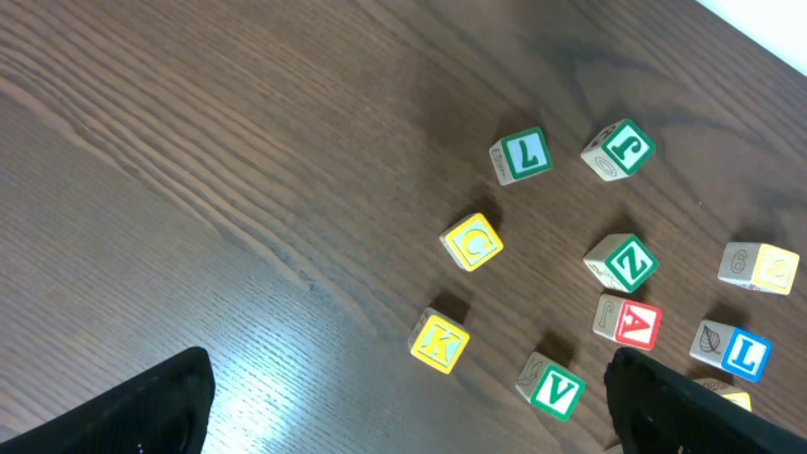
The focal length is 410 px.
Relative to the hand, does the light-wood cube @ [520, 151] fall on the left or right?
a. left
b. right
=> b
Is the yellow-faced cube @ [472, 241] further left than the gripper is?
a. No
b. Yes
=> a
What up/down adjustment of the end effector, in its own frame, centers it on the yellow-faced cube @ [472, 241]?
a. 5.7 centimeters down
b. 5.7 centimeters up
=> a
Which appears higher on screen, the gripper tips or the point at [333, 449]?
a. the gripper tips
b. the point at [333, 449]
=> a
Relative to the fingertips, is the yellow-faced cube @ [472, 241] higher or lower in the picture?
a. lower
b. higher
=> b
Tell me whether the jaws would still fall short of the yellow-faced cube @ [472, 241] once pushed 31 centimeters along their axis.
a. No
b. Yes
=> a
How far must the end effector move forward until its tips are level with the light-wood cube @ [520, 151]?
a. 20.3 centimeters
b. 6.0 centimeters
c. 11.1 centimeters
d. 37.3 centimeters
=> a
